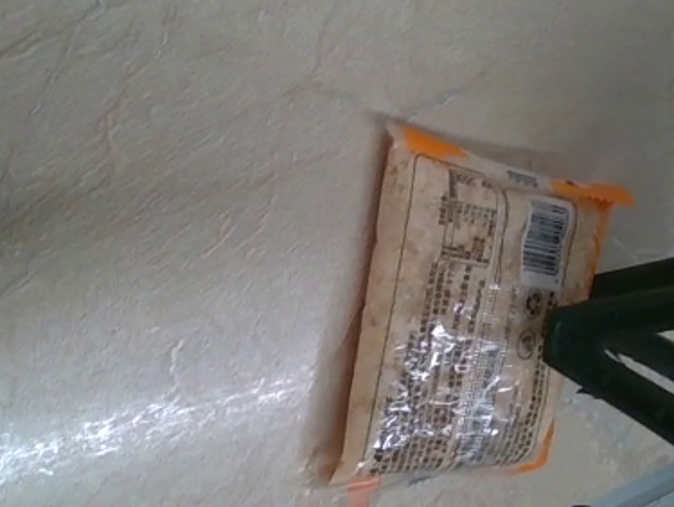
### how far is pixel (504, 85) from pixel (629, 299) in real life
6.8 centimetres

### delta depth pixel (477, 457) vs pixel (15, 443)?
5.0 centimetres

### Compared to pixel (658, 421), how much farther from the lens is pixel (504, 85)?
2.9 centimetres

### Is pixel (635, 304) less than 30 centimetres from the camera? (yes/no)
yes

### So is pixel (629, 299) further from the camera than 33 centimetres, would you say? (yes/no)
no

